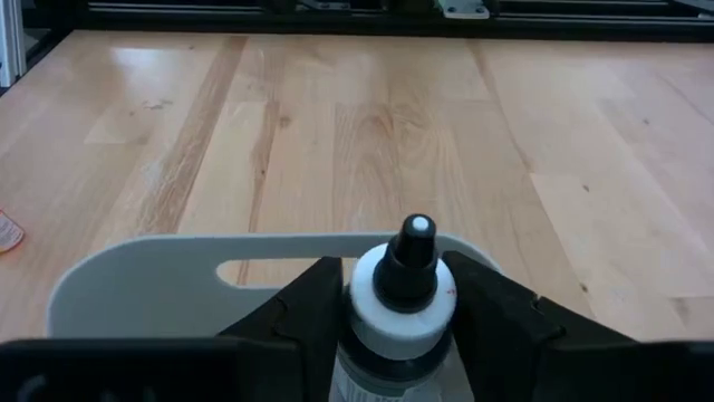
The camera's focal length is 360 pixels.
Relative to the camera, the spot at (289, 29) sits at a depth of 380mm.
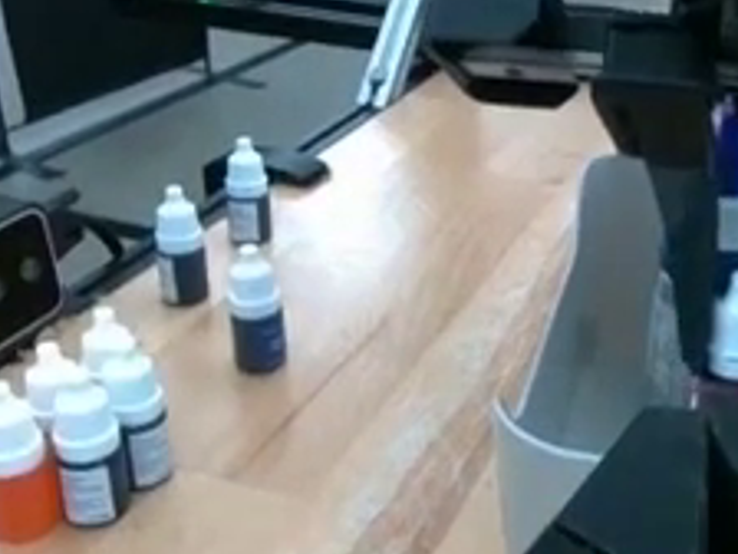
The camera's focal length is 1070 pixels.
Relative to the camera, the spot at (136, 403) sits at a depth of 344mm.
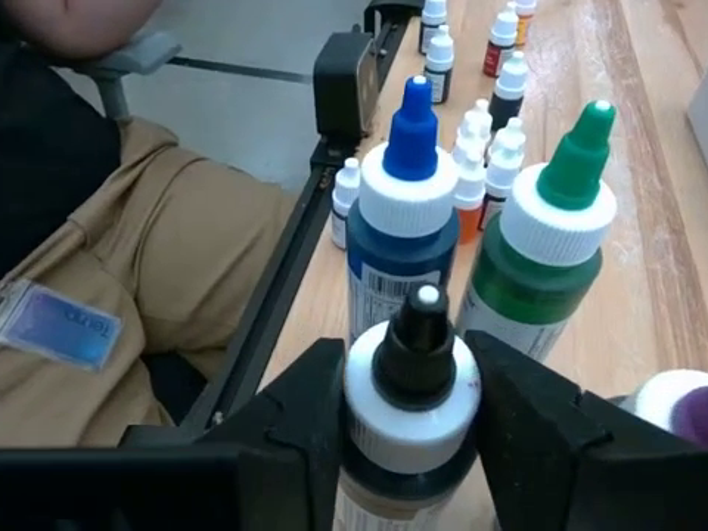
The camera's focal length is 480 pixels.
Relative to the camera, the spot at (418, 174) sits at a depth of 126mm.
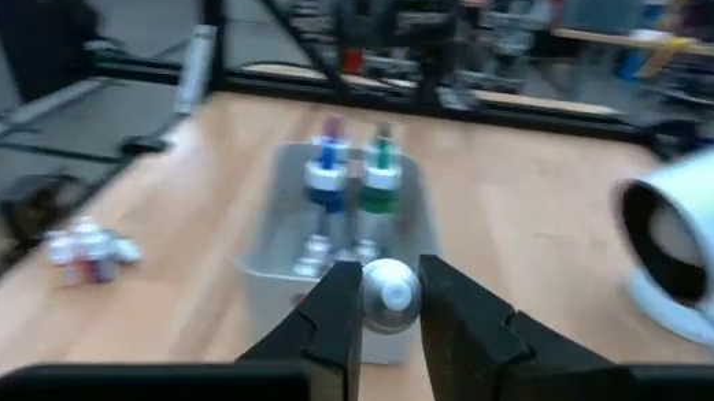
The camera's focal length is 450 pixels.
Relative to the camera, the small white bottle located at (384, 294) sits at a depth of 96mm.
